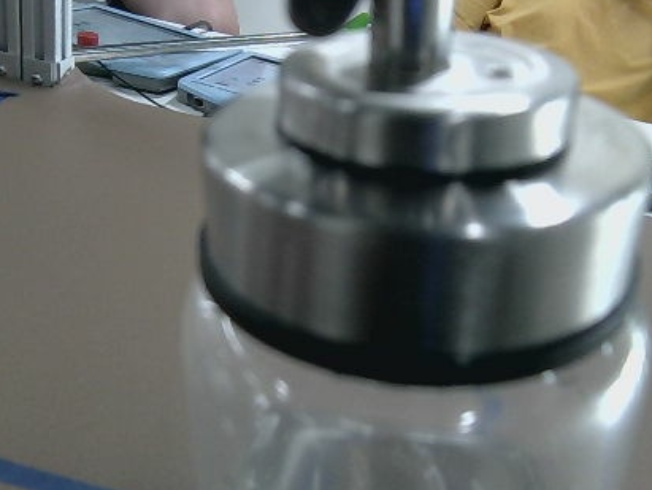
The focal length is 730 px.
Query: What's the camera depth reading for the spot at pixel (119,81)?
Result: It's roughly 95.1 centimetres from the lens.
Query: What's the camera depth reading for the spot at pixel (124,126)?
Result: It's roughly 58.2 centimetres from the lens.
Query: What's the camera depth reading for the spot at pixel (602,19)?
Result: It's roughly 132.5 centimetres from the lens.
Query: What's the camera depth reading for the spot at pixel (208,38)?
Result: It's roughly 98.3 centimetres from the lens.
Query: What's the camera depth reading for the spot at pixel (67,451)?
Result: It's roughly 28.7 centimetres from the lens.
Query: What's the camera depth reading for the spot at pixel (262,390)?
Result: It's roughly 27.5 centimetres from the lens.
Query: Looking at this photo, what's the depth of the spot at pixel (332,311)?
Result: It's about 27.3 centimetres away.
